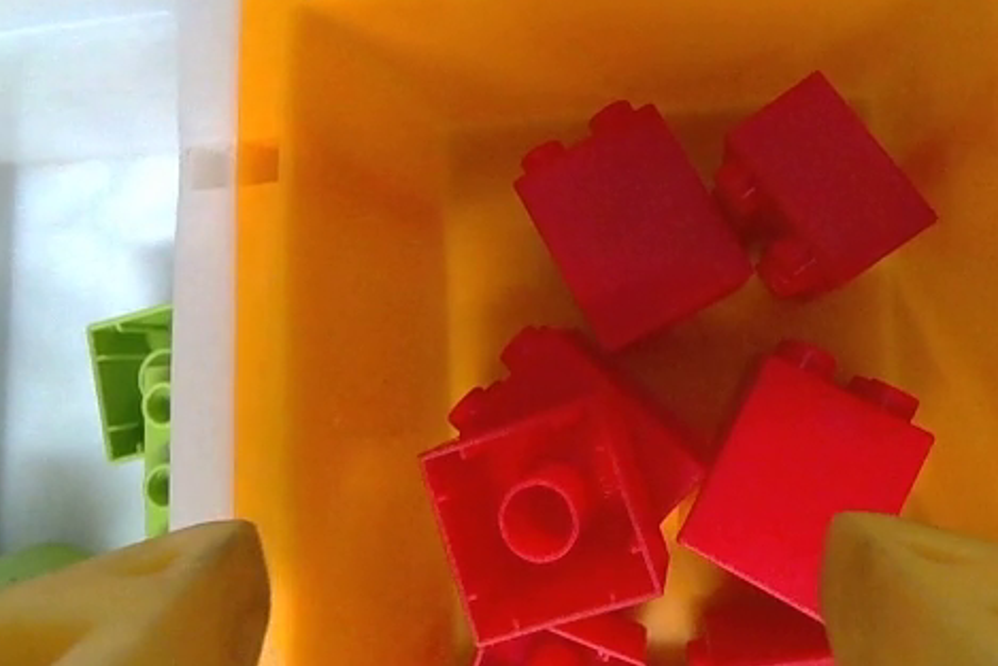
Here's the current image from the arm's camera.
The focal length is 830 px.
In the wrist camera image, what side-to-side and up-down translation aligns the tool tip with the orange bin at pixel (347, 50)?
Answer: Move 31 millimetres to the left and 42 millimetres up to align with the orange bin at pixel (347, 50).
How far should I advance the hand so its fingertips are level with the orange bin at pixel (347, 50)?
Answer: 68 millimetres in the pointing direction.
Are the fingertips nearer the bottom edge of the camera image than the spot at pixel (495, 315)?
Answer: Yes.
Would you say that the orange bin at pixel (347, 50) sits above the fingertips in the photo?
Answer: Yes.
